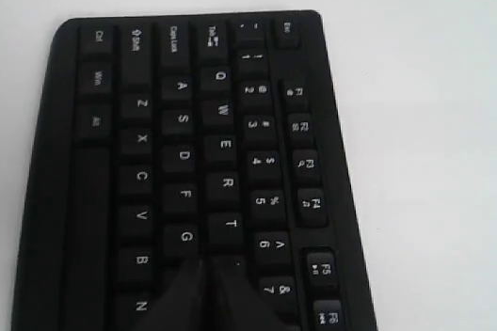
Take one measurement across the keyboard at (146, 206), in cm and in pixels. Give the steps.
Physical size ~ 14.3 cm
Opposite edges: (25, 213), (351, 196)
Apparent size = sqrt((351 - 25)**2 + (213 - 196)**2) = 326 px
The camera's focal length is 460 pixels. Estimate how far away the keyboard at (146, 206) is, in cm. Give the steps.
Distance from the camera = focal length * physical size / apparent size = 460 * 14.3 / 326 = 20.2 cm
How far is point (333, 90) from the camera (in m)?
0.224
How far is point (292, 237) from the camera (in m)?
0.195
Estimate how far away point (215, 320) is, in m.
0.098
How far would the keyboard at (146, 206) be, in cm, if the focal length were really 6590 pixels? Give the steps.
Distance from the camera = focal length * physical size / apparent size = 6590 * 14.3 / 326 = 289.1 cm
